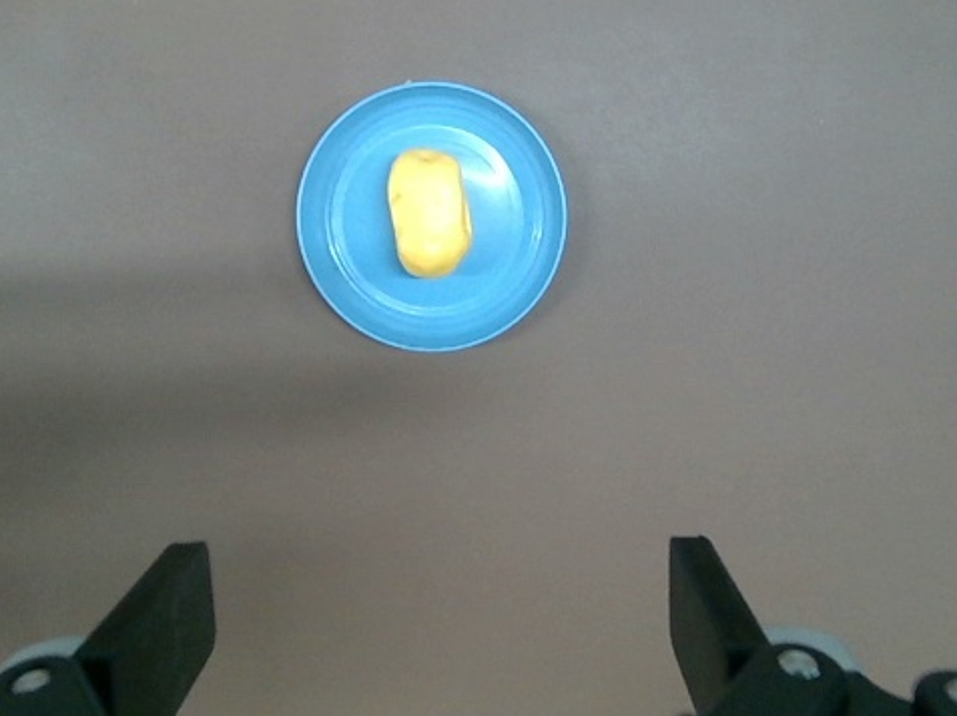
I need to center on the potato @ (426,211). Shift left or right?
Left
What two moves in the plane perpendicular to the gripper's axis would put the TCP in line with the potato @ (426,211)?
Left by 3.1 cm; up by 5.6 cm
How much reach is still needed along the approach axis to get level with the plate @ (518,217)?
Around 42.6 cm
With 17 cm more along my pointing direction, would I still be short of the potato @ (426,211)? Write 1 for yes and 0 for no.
1
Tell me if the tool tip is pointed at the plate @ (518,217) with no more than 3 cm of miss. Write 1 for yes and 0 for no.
0
